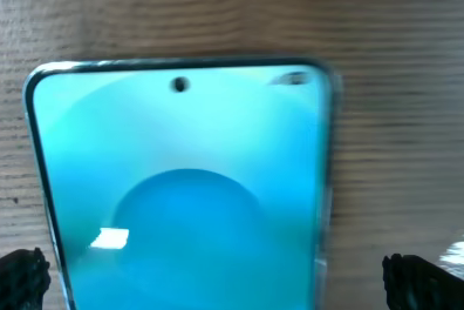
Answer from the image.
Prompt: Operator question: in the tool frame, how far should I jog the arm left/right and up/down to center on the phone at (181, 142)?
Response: 0.9 centimetres left, 3.0 centimetres up.

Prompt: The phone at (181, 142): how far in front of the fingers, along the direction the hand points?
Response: Around 1.3 centimetres.

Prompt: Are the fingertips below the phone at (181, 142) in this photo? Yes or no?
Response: Yes.

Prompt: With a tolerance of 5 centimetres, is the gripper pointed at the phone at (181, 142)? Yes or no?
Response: Yes.

